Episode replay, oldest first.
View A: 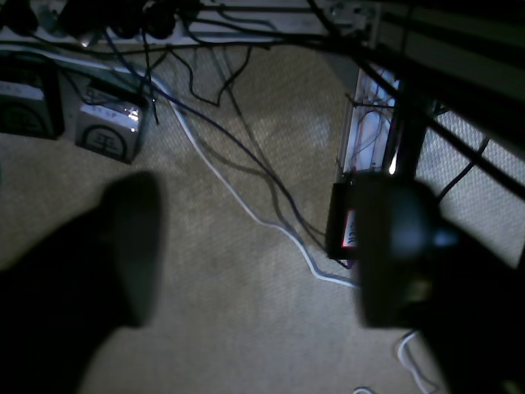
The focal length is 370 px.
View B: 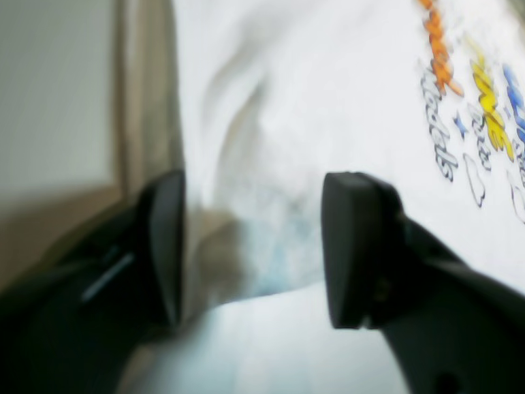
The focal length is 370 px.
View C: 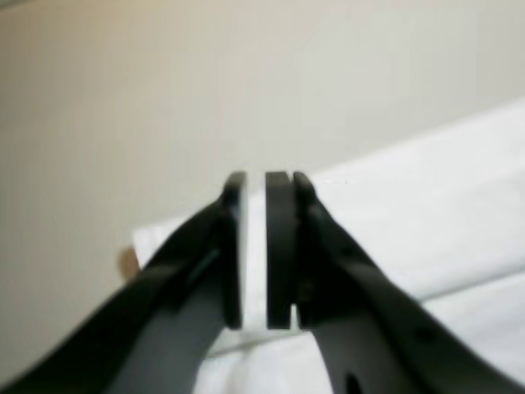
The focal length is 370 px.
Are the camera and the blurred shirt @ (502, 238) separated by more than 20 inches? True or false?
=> false
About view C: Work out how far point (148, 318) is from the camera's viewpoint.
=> 2.6 inches
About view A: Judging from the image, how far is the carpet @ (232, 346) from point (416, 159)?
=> 21.3 inches
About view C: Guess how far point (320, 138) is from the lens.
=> 10.3 inches
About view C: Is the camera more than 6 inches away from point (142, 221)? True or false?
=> true
